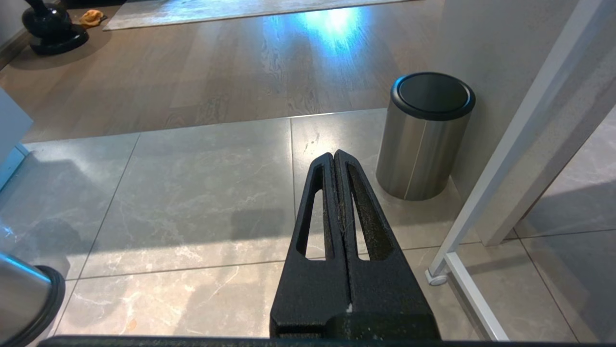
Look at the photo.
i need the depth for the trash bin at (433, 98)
about 744mm

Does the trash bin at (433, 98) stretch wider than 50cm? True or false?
false

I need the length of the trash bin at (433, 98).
about 353mm

